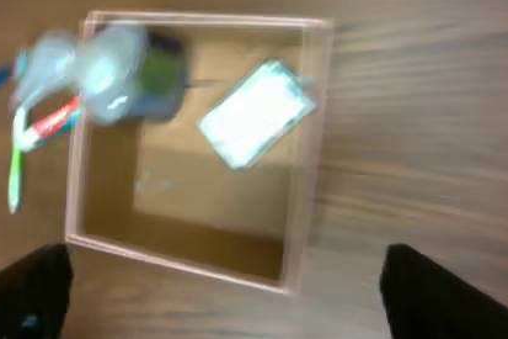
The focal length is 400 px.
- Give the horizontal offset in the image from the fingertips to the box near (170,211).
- 53mm left, roughly.
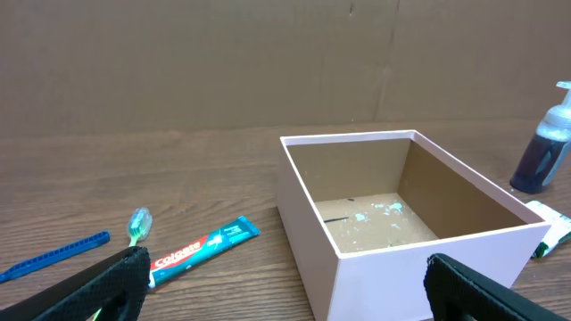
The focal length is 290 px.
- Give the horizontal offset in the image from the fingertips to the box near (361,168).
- 103mm right, roughly.
